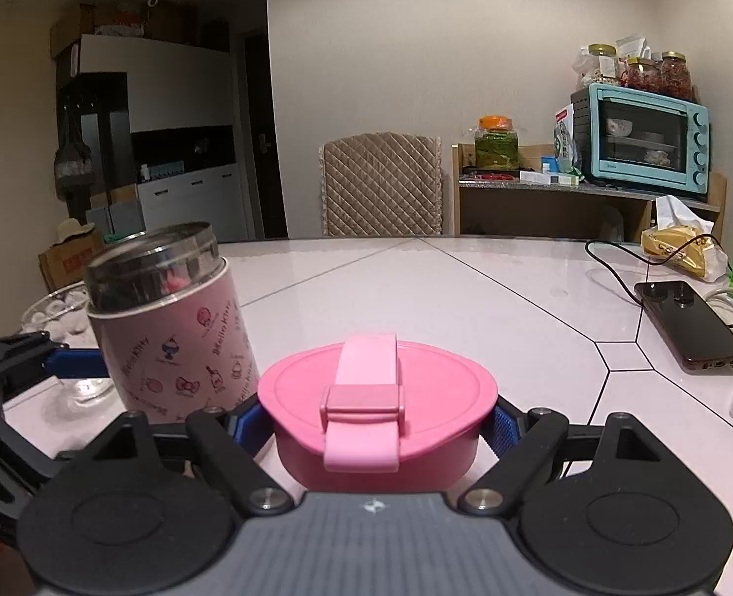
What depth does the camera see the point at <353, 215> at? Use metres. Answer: ~1.242 m.
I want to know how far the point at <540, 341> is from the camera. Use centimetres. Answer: ~27.7 cm.
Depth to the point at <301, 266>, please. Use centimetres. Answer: ~51.0 cm.
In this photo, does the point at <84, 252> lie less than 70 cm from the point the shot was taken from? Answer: Nope.
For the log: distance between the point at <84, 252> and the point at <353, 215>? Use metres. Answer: ~1.612 m.
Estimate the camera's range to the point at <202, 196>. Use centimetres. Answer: ~249.8 cm.
